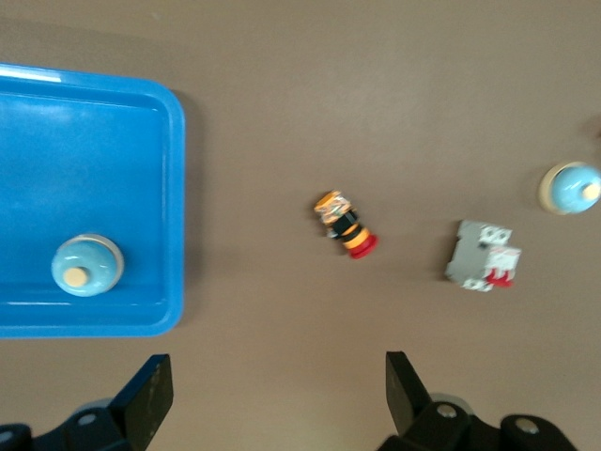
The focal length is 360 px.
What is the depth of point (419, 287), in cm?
46.7
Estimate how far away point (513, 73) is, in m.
0.42
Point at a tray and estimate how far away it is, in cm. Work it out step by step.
Position in the image: (92, 143)
Edge pixels: (92, 74), (92, 335)
Apparent size = 335 − 74 = 261 px
True size ≈ 26.0 cm
Distance from the camera = focal length × true size / apparent size = 360 × 26.0 / 261 = 35.9 cm
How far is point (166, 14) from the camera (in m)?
0.35
